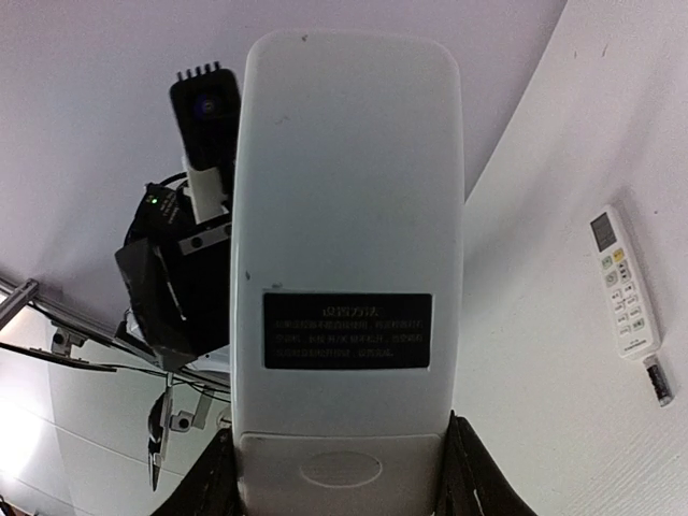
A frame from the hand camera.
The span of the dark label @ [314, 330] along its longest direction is 36 mm.
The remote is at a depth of 222 mm.
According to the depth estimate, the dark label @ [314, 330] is 76 mm from the camera.
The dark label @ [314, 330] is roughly 16 mm across.
